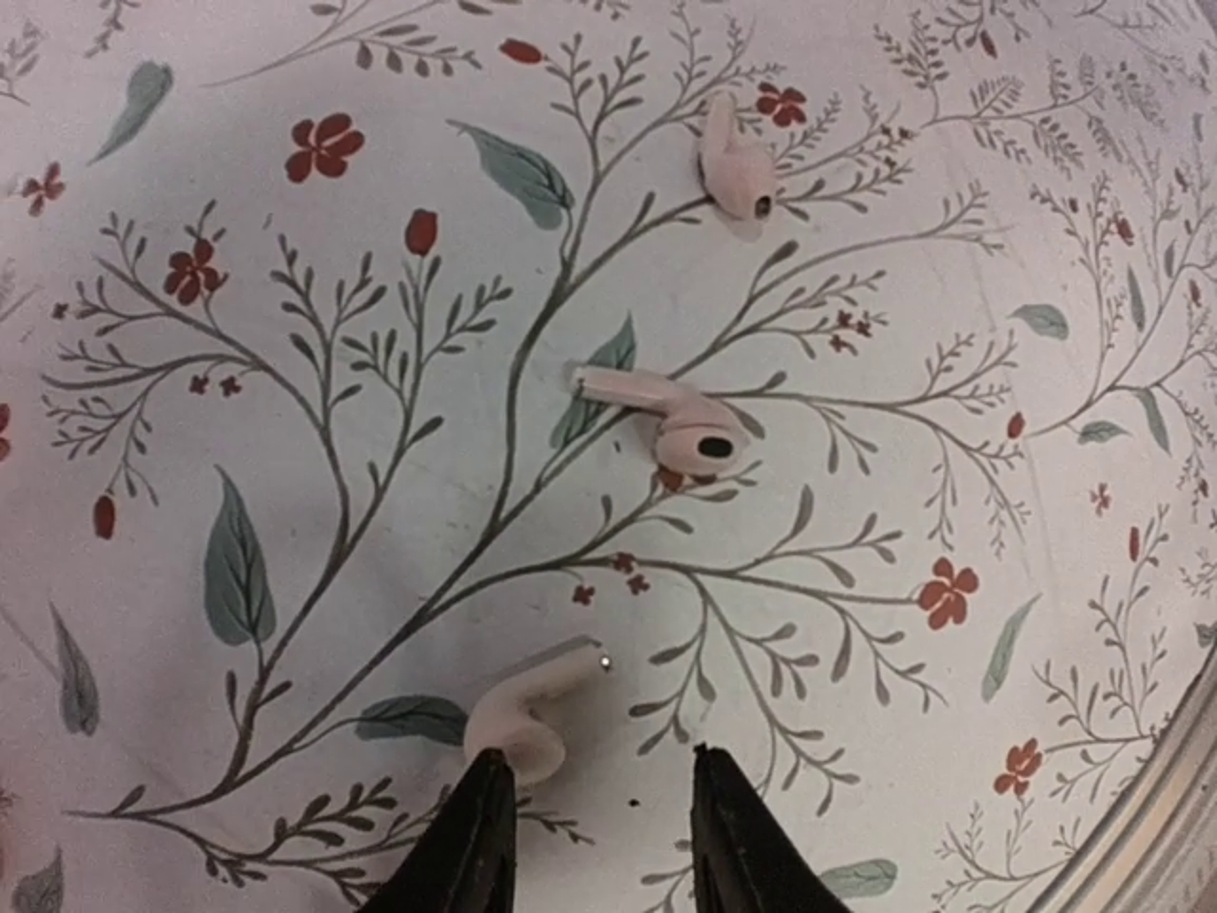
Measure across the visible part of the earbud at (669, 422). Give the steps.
Real size ~ 3.2 cm
Opposite edges: (576, 373), (737, 459)
Apparent size = sqrt((737 - 576)**2 + (459 - 373)**2) = 183 px
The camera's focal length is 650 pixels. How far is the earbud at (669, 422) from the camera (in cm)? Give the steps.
Distance from the camera = focal length * real size / apparent size = 650 * 3.2 / 183 = 11.4 cm
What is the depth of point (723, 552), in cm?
12.3
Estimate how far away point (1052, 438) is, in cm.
14.8
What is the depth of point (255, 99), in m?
0.110
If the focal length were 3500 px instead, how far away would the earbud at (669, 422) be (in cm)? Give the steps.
Distance from the camera = focal length * real size / apparent size = 3500 * 3.2 / 183 = 61.2 cm
